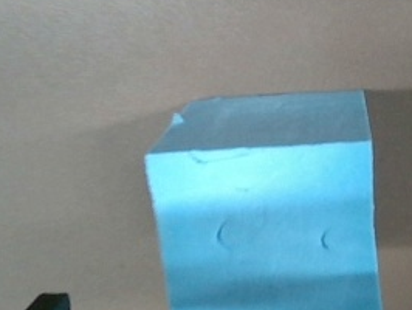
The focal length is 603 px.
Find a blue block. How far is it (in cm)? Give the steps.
Pixel: (267, 217)
Endpoints: (157, 230), (373, 216)
Span in the image = sqrt((373 - 157)^2 + (230 - 216)^2) = 216 px
True span ≈ 5.5 cm
Depth = focal length * true span / span in the image = 603 * 5.5 / 216 = 15.4 cm
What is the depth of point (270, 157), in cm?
14.6
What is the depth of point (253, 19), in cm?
19.6
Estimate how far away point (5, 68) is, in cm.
20.5
